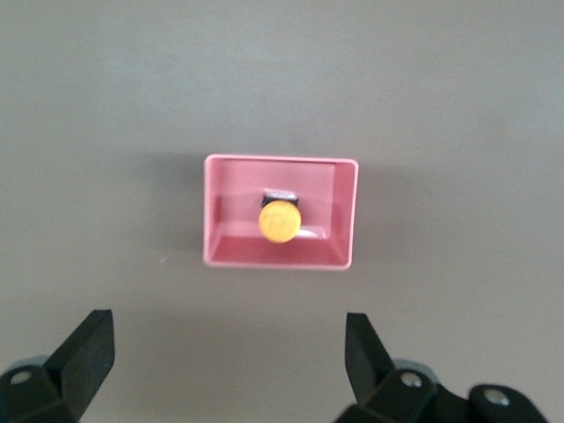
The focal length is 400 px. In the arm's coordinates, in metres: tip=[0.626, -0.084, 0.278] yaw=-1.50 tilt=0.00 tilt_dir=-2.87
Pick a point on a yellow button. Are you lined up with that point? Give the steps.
Yellow button: at (280, 218)
Where the gripper would land: (247, 201)
Error right in the picture ≈ 0.032 m
Error up in the picture ≈ -0.001 m
Picture right, in the arm's axes = (cos(yaw), sin(yaw)) = (cos(-1.50), sin(-1.50)) = (0.071, -0.997)
Picture up, in the arm's axes = (-sin(yaw), cos(yaw)) = (0.997, 0.071)
Move = error right · picture right + error up · picture up = 0.032 · (0.071, -0.997) + (-0.001) · (0.997, 0.071) = (0.001, -0.032) m
Goal = tip + move = (0.626, -0.084) + (0.001, -0.032) = (0.627, -0.116) m
Distance to move = √(0.001² + (-0.032)²) = 0.032 m
Lined up (within 0.02 m)? 0.032 ≥ 0.02, so no
